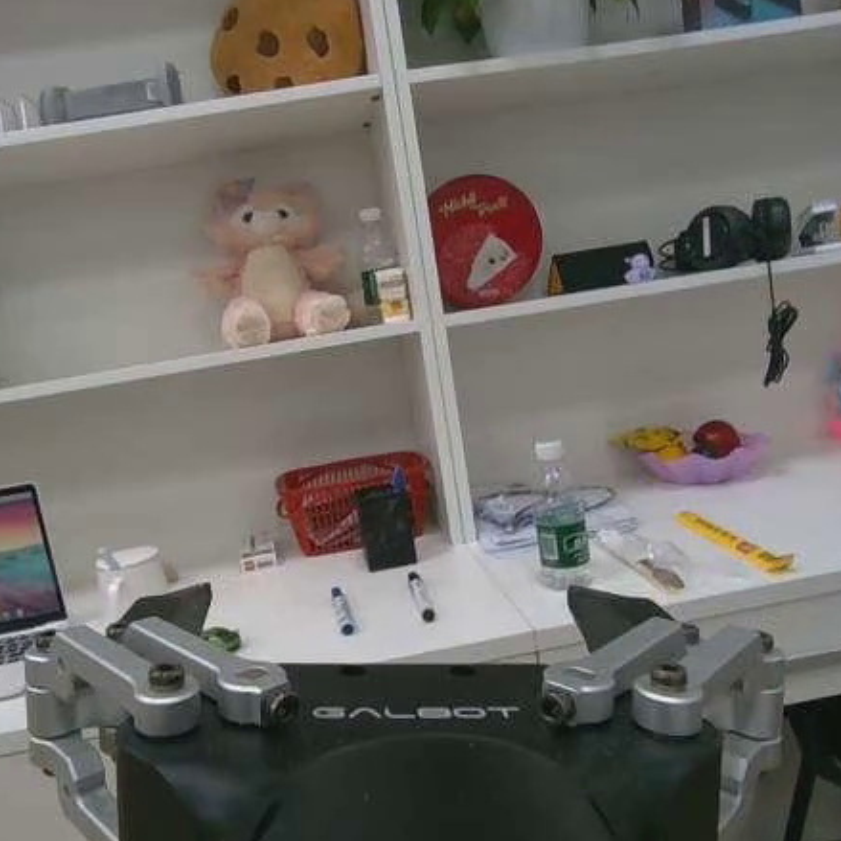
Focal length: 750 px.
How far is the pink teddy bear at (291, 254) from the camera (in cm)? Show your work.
Physical size ≈ 20.1 cm
Endpoints: (214, 268), (338, 247)
Apparent size = sqrt((338 - 214)^2 + (268 - 247)^2) = 126 px
Depth = focal length * physical size / apparent size = 750 * 20.1 / 126 = 119.6 cm
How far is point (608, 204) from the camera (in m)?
1.33
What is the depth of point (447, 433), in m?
1.12
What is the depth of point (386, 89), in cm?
104.5
